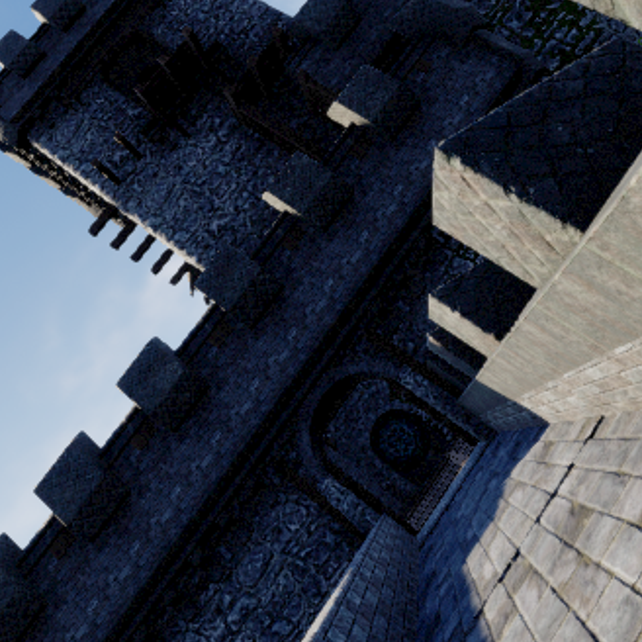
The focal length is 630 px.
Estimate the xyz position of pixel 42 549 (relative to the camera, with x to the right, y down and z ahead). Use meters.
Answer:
(-6.52, 5.19, 15.32)

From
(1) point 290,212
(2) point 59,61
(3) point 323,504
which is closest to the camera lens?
(3) point 323,504

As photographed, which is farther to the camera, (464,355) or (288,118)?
(288,118)

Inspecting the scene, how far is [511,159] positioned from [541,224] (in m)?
0.42

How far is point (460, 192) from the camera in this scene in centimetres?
400

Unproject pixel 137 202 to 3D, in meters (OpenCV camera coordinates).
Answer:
(-6.70, -4.41, 22.36)

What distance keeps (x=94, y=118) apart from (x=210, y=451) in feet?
48.9

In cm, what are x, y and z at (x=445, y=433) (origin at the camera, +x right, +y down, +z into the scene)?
(612, 533, 3215)

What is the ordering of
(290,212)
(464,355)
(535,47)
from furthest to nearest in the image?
1. (535,47)
2. (290,212)
3. (464,355)

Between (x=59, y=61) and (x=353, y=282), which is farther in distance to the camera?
(x=59, y=61)

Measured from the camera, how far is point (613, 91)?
3558mm

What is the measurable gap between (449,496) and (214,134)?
14.8m

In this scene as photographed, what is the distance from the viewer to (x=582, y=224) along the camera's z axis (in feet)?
11.3

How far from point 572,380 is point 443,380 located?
9.65 meters

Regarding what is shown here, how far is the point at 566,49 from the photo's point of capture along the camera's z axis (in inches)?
749

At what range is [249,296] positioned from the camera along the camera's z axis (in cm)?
1526

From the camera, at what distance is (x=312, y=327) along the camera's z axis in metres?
15.3

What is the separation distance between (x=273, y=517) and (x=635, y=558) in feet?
41.4

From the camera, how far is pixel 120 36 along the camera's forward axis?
2280 centimetres

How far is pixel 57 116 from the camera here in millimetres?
23592

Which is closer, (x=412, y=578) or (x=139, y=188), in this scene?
(x=412, y=578)

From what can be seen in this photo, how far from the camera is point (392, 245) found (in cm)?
1537

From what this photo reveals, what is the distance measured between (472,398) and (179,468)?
7.41 meters
